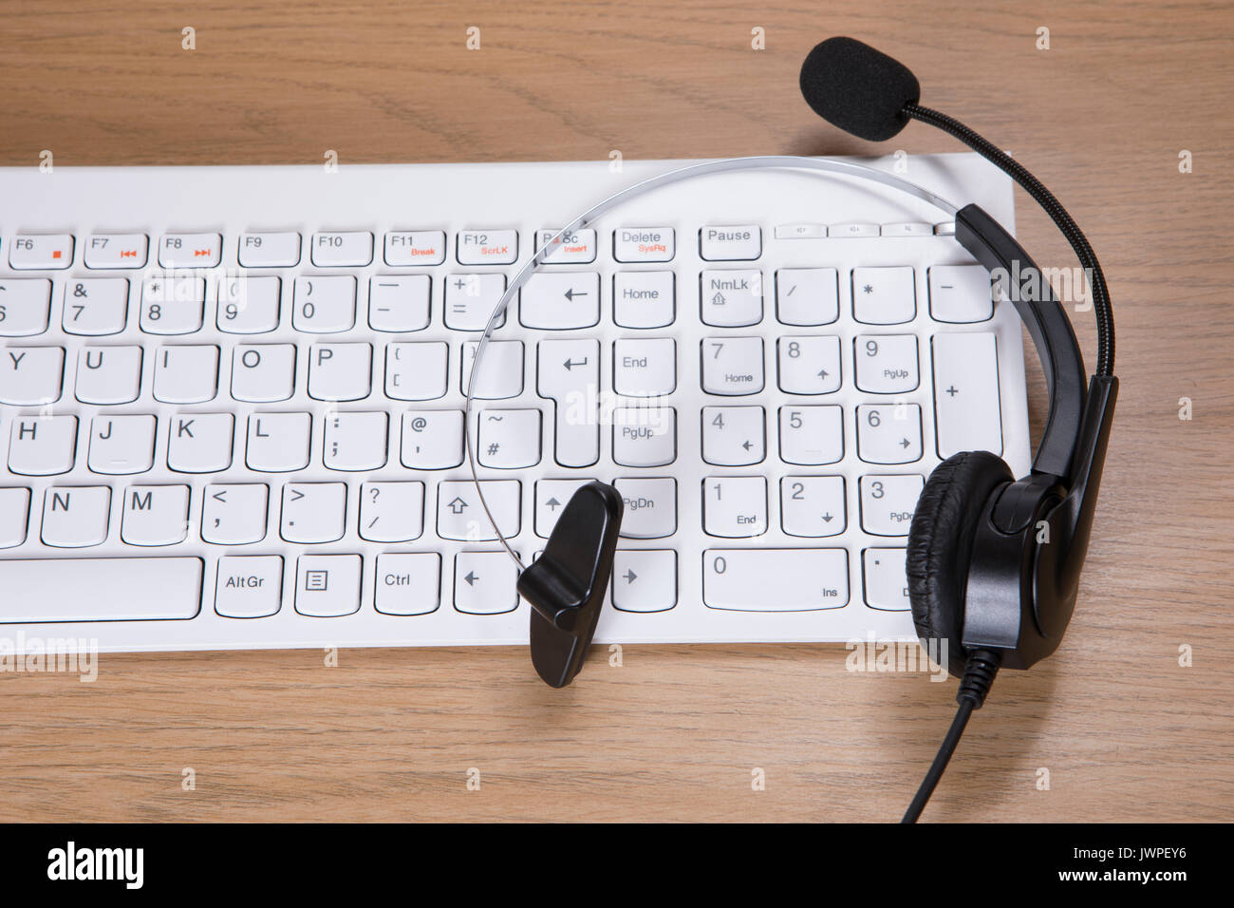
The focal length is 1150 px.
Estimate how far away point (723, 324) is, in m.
0.293
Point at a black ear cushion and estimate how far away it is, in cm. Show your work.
Position in the image: (949, 545)
Edges: (951, 673), (966, 451)
Size in the image = √((966 − 951)² + (673 − 451)²) = 223 px
Physical size ≈ 5.0 cm
Depth = focal length × physical size ÷ size in the image = 1150 × 5.0 ÷ 223 = 25.8 cm
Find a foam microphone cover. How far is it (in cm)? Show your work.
Position in the image: (858, 87)
Edges: (806, 61), (907, 118)
Size in the image = √((907 − 806)² + (118 − 61)²) = 116 px
Physical size ≈ 3.1 cm
Depth = focal length × physical size ÷ size in the image = 1150 × 3.1 ÷ 116 = 30.7 cm
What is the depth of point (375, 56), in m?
0.331
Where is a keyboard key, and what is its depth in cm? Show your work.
Position in the image: (775, 579)
Edges: (702, 579), (847, 579)
Size in the image = 847 − 702 = 145 px
Physical size ≈ 3.5 cm
Depth = focal length × physical size ÷ size in the image = 1150 × 3.5 ÷ 145 = 27.8 cm
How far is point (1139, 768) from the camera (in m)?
0.271
